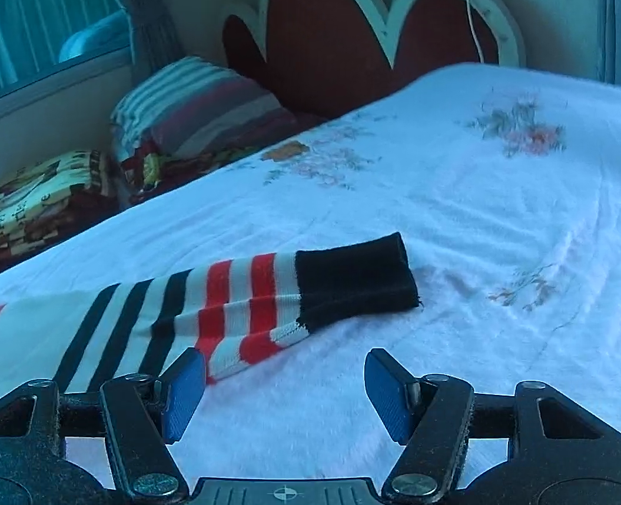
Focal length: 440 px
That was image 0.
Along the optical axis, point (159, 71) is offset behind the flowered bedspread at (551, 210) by 122.4 cm.
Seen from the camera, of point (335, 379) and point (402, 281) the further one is point (402, 281).
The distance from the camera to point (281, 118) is 133.8 cm.
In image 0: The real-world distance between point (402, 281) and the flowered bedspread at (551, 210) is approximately 16.2 cm.
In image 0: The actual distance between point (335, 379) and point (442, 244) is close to 14.8 cm.
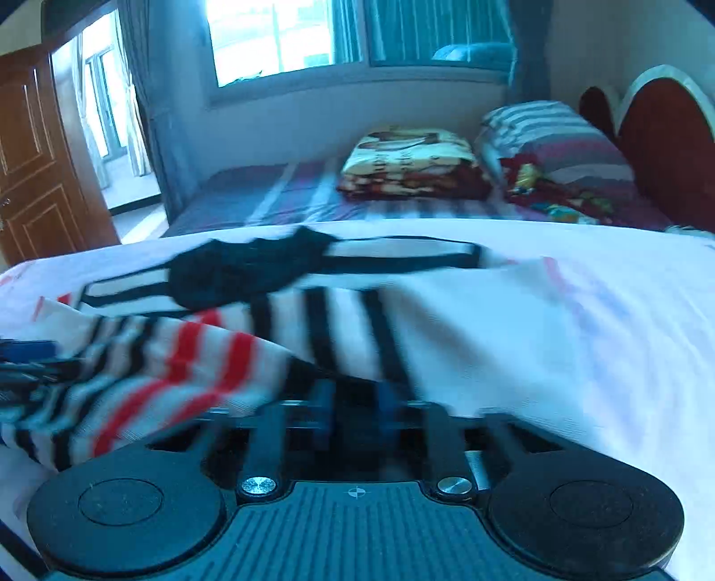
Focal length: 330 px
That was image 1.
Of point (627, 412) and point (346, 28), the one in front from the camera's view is point (627, 412).
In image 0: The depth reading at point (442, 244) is 33.3 cm.
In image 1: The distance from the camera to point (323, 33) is 130.9 cm.
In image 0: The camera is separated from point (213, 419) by 23.4 cm.
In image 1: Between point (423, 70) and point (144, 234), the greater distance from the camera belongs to point (144, 234).
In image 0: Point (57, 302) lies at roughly 35.5 cm from the camera.
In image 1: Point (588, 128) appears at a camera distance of 89.2 cm.
